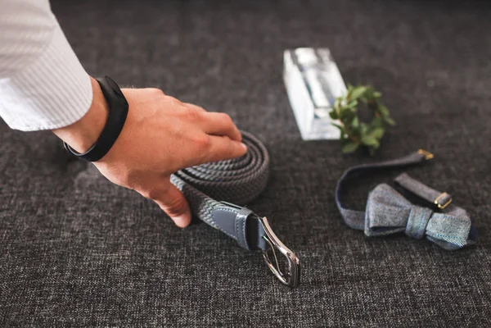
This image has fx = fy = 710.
Estimate the distance between the camera and the belt buckle at <286, 252>. Measure in cm.
=> approx. 51.1 centimeters
